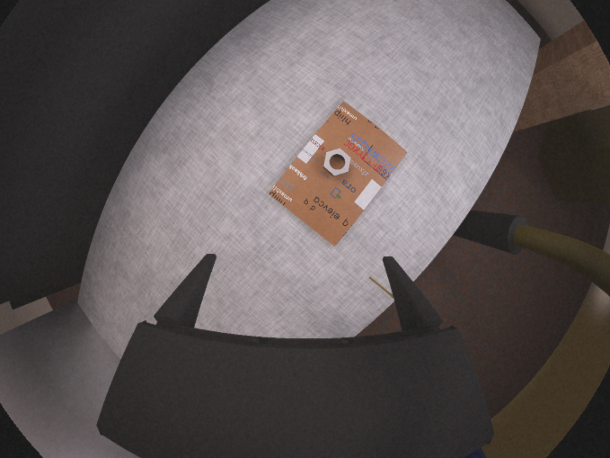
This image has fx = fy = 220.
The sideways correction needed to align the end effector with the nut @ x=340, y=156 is 0.063 meters to the right.
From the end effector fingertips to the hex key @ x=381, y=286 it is 0.293 meters.
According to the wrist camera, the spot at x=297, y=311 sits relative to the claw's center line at 0.262 meters down.
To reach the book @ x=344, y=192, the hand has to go right.
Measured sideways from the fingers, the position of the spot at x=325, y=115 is 0.043 meters to the right.
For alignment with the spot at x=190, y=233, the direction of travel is left.
